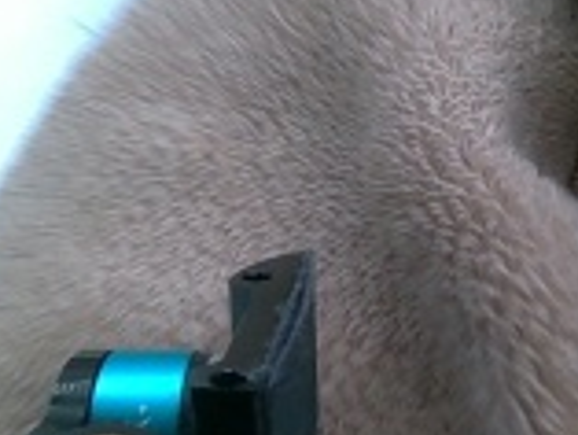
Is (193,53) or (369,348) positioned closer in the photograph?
(369,348)

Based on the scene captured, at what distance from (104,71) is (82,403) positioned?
6.5 cm

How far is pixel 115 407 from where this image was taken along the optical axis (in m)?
0.081

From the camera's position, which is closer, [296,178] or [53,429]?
[53,429]

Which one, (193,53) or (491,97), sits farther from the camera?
(193,53)

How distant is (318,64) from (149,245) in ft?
0.113

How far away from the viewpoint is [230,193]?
0.368ft

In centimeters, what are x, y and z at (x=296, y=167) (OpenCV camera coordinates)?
(0.1, -0.7, 11.2)

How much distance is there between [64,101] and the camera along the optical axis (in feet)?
0.430

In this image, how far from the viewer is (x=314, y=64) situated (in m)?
0.115

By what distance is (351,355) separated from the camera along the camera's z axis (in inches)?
3.80

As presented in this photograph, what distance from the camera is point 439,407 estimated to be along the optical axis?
0.299 feet

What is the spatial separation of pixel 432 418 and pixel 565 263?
0.078 feet

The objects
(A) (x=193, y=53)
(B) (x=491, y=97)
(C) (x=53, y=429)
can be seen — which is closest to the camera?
(C) (x=53, y=429)

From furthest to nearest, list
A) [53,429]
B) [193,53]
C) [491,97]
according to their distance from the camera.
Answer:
[193,53] > [491,97] > [53,429]

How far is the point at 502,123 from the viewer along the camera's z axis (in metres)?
0.101

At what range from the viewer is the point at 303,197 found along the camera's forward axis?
10.9cm

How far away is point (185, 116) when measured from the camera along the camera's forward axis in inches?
4.75

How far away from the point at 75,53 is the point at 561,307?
14.7 cm

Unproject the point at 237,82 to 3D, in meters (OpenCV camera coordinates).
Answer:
(-0.007, -0.020, 0.121)

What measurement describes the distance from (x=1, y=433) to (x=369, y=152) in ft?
0.198

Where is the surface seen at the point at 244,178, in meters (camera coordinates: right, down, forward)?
(-0.006, -0.005, 0.113)
